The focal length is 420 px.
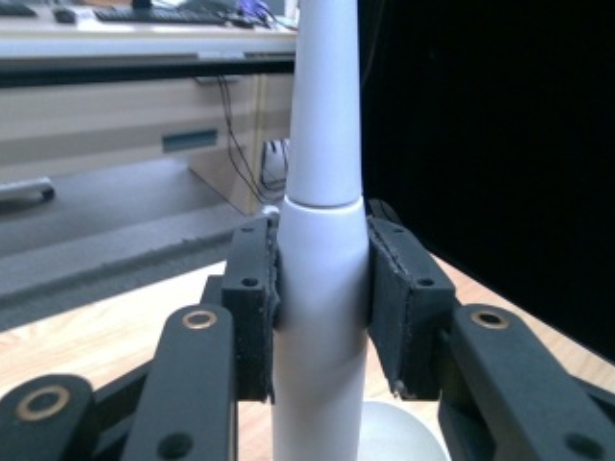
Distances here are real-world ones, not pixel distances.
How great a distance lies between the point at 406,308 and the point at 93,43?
3.764 feet

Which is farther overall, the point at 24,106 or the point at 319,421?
the point at 24,106

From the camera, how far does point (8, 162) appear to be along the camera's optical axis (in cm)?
110.2

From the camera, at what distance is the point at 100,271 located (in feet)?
4.416

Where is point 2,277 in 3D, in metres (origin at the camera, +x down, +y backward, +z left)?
(0.150, -1.236, 0.967)

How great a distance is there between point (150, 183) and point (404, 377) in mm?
1999

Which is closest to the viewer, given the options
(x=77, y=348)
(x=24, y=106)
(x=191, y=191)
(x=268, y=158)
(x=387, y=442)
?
(x=387, y=442)

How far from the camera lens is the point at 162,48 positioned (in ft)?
3.578

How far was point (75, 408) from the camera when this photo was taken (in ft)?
0.173

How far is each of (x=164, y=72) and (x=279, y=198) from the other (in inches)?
37.72

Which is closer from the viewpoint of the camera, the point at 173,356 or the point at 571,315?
the point at 173,356

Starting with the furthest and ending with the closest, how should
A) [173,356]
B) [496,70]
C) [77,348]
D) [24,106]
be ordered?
[24,106]
[496,70]
[77,348]
[173,356]

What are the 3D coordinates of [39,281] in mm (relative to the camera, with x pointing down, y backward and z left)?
(163, -1255, 856)

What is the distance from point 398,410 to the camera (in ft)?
0.876

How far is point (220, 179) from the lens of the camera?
1.888 metres

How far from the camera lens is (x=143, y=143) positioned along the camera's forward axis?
1351 millimetres

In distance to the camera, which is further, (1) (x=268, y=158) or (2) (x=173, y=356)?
(1) (x=268, y=158)

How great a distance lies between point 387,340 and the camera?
88 mm

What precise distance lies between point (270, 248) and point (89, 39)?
1.118 m

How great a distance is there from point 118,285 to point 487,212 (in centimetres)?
112.5

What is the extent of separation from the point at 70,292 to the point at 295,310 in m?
1.373

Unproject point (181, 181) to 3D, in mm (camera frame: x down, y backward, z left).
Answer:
(-238, -1972, 612)

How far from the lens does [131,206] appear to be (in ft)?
5.604
